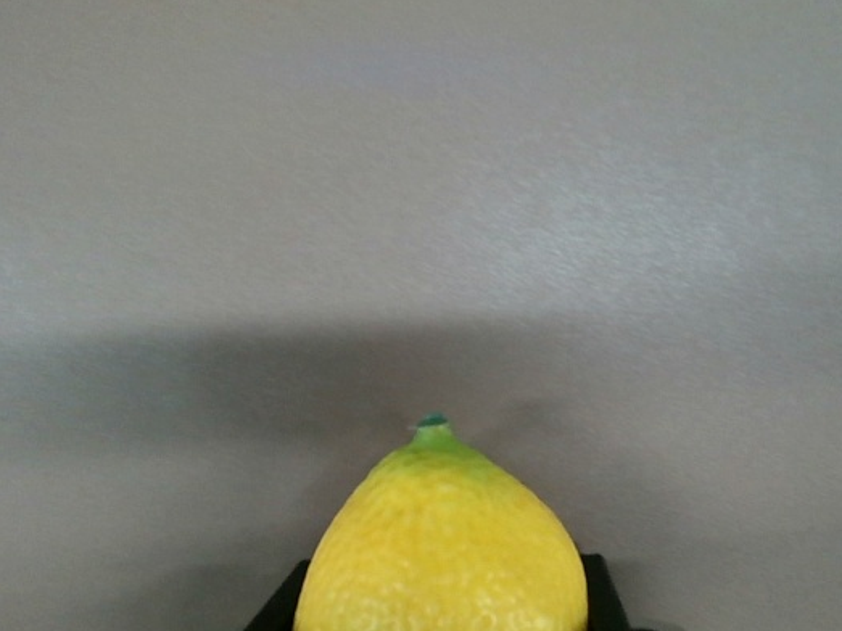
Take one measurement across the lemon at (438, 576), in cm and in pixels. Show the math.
Actual size ≈ 5.4 cm
Opposite edges: (306, 576), (583, 576)
Size in the image = 583 − 306 = 277 px
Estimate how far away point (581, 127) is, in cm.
15.0
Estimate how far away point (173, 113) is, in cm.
14.8
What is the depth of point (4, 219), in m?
0.15
